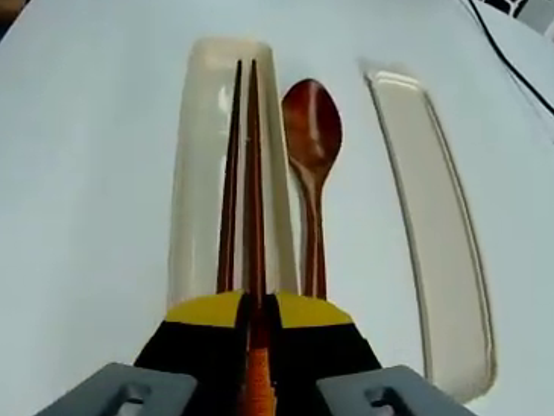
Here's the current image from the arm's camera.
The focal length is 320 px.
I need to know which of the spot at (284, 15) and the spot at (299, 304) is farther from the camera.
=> The spot at (284, 15) is farther.
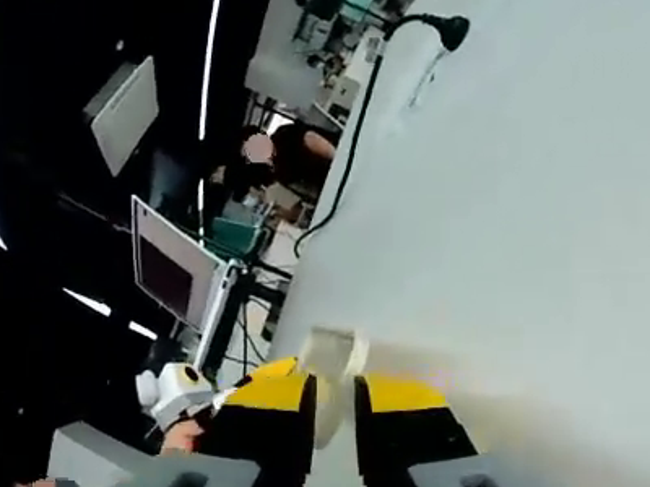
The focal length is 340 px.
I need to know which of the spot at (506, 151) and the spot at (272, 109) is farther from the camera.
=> The spot at (272, 109) is farther.
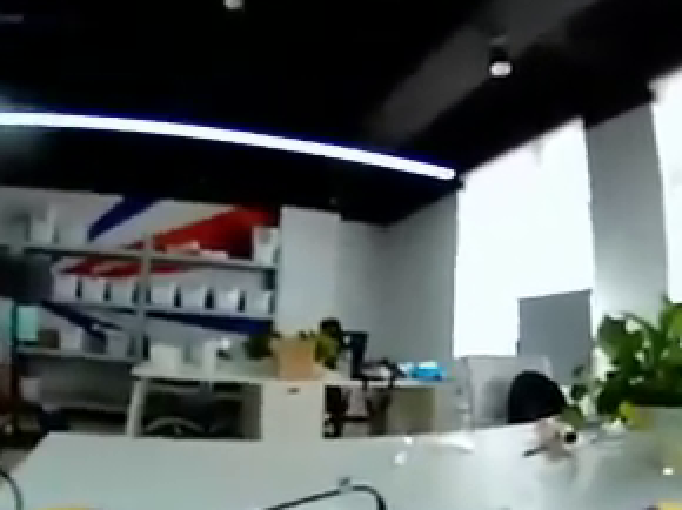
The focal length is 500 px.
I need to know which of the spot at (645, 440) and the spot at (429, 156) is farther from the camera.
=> The spot at (429, 156) is farther.
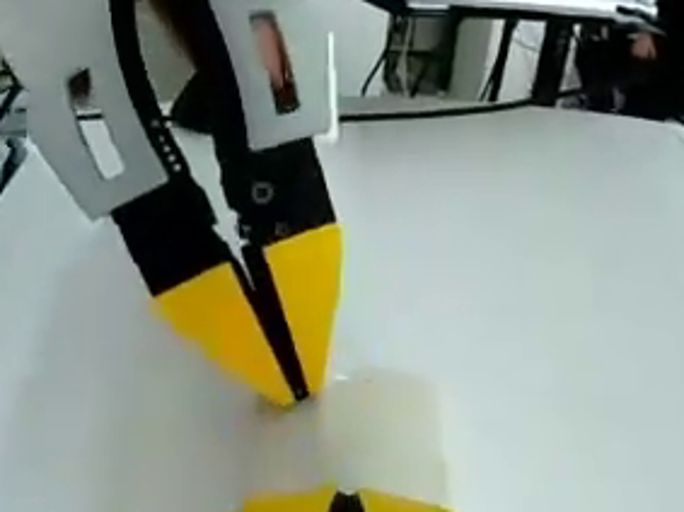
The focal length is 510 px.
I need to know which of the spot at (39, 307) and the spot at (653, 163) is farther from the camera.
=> The spot at (653, 163) is farther.
